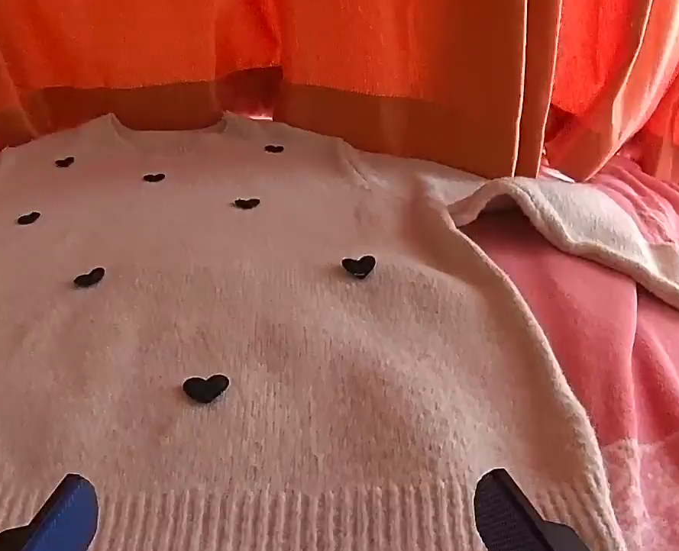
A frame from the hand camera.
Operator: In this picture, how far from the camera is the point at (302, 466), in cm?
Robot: The point at (302, 466) sits about 18.4 centimeters away.
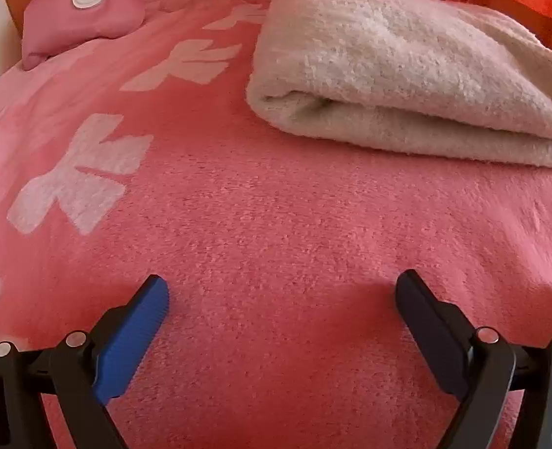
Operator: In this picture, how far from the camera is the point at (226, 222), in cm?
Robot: The point at (226, 222) sits about 13.5 centimeters away.
